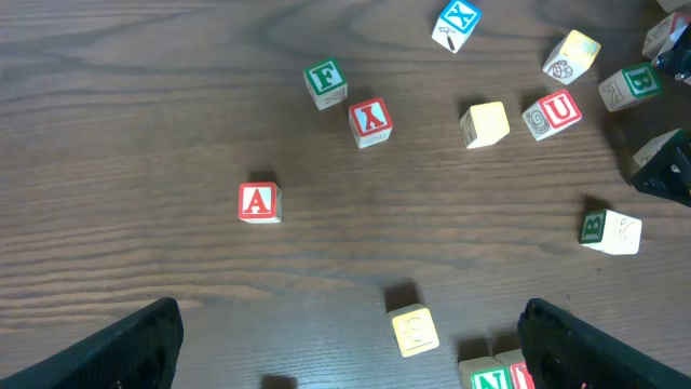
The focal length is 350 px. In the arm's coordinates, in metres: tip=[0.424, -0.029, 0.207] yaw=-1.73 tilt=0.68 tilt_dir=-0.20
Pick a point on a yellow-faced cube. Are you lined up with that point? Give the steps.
Yellow-faced cube: pixel (412, 329)
Spot straight below the gripper: (339, 288)
Gap right in the image ≈ 0.057 m
Gap up in the image ≈ -0.028 m
Image right, in the arm's axes = (cos(yaw), sin(yaw)) = (cos(-1.73), sin(-1.73)) = (-0.159, -0.987)
Image up, in the arm's axes = (-sin(yaw), cos(yaw)) = (0.987, -0.159)
Move = gap right * image right + gap up * image up = 0.057 * (-0.159, -0.987) + (-0.028) * (0.987, -0.159) = (-0.037, -0.052) m
Goal = tip + move = (0.424, -0.029) + (-0.037, -0.052) = (0.387, -0.081) m
Length of the move = sqrt((-0.037)^2 + (-0.052)^2) = 0.064 m
Lined up (within 0.02 m)? 0.064 >= 0.02, so no
